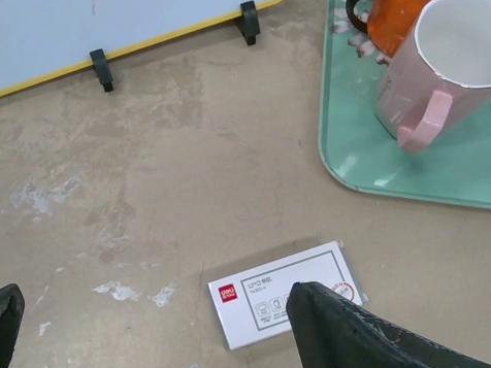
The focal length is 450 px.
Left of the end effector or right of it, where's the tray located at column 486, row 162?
right
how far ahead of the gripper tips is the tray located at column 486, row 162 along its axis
23.1 centimetres
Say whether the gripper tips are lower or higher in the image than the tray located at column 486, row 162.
lower
